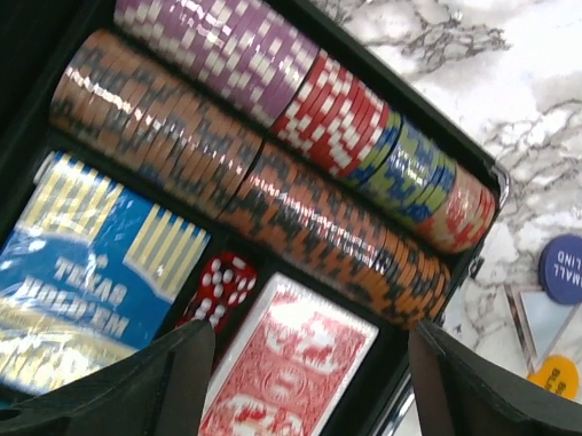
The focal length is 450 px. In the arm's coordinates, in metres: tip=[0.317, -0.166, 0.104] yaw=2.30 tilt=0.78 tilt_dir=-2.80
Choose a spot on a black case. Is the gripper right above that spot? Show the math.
Black case: at (40, 30)
Where the gripper would land: (266, 295)
Gap right in the image ≈ -0.078 m
Gap up in the image ≈ 0.098 m
Image right, in the arm's axes = (cos(yaw), sin(yaw)) = (cos(2.30), sin(2.30)) = (-0.666, 0.746)
Image up, in the arm's axes = (-sin(yaw), cos(yaw)) = (-0.746, -0.666)
Move = gap right × image right + gap up × image up = -0.078 × (-0.666, 0.746) + 0.098 × (-0.746, -0.666) = (-0.021, -0.123) m
Target = tip + move = (0.317, -0.166) + (-0.021, -0.123) = (0.296, -0.289) m
Distance to move = √((-0.021)² + (-0.123)²) = 0.125 m
Lined up (within 0.02 m)? 0.125 ≥ 0.02, so no
